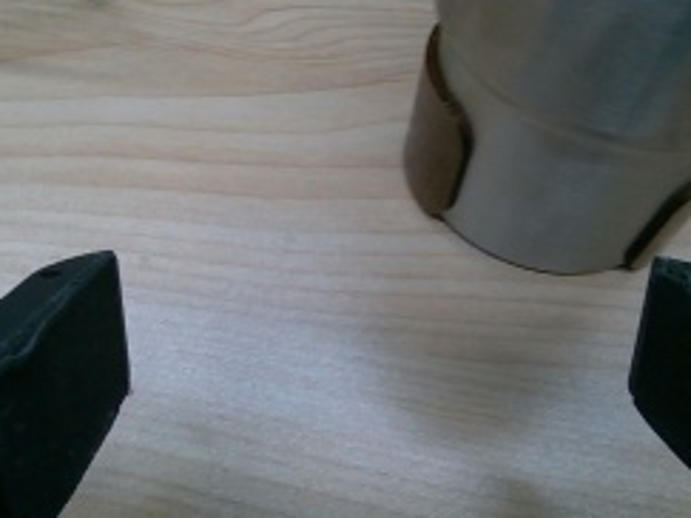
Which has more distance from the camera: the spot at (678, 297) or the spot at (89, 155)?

The spot at (89, 155).

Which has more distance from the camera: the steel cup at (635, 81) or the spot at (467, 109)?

The spot at (467, 109).

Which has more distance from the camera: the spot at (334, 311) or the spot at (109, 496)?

The spot at (334, 311).

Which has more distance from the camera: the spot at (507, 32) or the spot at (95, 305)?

The spot at (507, 32).

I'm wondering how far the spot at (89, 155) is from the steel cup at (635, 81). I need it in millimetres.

123 mm.

